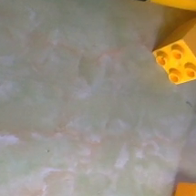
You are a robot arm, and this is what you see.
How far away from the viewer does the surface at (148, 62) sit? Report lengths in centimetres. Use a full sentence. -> The distance between the lens and the surface at (148, 62) is 27.3 centimetres.
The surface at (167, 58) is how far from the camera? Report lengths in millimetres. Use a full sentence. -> The camera sees the surface at (167, 58) at a depth of 267 millimetres.
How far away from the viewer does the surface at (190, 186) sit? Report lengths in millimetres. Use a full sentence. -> The camera is separated from the surface at (190, 186) by 254 millimetres.
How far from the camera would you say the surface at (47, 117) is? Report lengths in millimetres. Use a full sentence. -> The z-distance from the camera to the surface at (47, 117) is 224 millimetres.
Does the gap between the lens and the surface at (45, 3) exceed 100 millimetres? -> yes
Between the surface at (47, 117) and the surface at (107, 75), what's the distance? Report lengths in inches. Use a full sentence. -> The actual distance between the surface at (47, 117) and the surface at (107, 75) is close to 2.1 inches.
